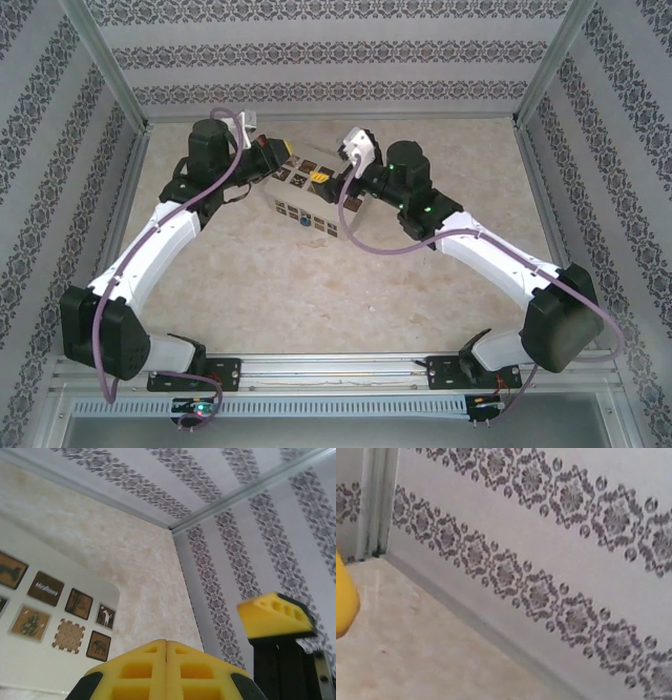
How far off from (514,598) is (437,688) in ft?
0.578

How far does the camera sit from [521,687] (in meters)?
0.592

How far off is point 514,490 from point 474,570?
0.446ft

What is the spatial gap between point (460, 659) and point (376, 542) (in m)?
0.325

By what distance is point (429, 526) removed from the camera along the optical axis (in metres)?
0.762

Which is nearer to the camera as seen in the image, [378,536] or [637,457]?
[637,457]

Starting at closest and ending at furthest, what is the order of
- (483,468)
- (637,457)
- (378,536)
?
1. (637,457)
2. (483,468)
3. (378,536)

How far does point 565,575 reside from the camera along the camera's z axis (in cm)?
61.5

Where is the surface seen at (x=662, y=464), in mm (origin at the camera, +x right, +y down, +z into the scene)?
(149, -103, 515)

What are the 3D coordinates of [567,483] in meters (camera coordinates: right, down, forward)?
(0.069, -0.101, 0.589)

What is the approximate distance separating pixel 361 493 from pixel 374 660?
333 mm

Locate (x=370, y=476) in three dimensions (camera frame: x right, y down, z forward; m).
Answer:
(-0.213, -0.157, 0.782)

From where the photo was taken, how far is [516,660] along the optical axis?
63.5 cm

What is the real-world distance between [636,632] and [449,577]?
0.301m

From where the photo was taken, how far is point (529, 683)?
60.2cm

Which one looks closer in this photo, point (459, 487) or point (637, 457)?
point (637, 457)

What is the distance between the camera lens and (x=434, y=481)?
736mm

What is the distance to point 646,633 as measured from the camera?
558mm

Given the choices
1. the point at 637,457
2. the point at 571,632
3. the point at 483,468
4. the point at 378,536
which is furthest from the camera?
the point at 378,536

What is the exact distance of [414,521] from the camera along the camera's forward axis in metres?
0.784

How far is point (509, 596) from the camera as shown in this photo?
68.0 cm

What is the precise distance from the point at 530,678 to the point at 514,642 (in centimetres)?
8.2

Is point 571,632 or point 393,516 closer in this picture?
point 571,632
